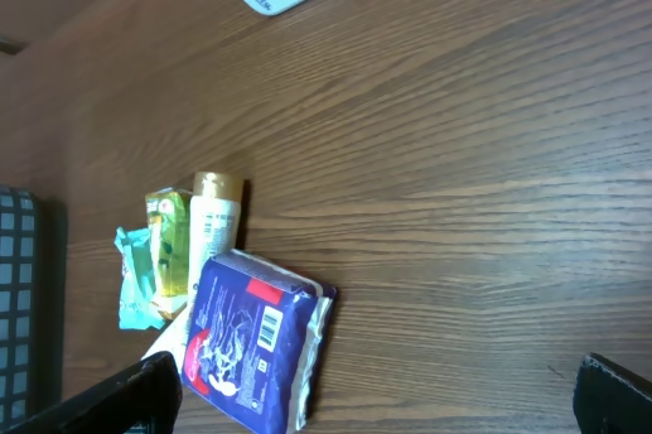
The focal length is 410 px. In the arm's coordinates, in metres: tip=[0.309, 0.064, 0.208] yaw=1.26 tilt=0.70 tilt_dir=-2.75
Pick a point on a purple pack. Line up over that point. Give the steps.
Purple pack: pixel (249, 340)
Spot straight below the gripper: (523, 299)
Gap right in the image ~ -0.205 m
Gap up in the image ~ -0.039 m
Image right, in the arm's axes = (cos(yaw), sin(yaw)) = (cos(1.26), sin(1.26)) = (0.306, 0.952)
Image up, in the arm's axes = (-sin(yaw), cos(yaw)) = (-0.952, 0.306)
Move = gap right * image right + gap up * image up = -0.205 * (0.306, 0.952) + (-0.039) * (-0.952, 0.306) = (-0.026, -0.207) m
Target = tip + move = (0.309, 0.064) + (-0.026, -0.207) = (0.283, -0.143) m
Distance to move = sqrt((-0.026)**2 + (-0.207)**2) = 0.209 m
Already lined up (within 0.02 m)? 0.209 >= 0.02, so no
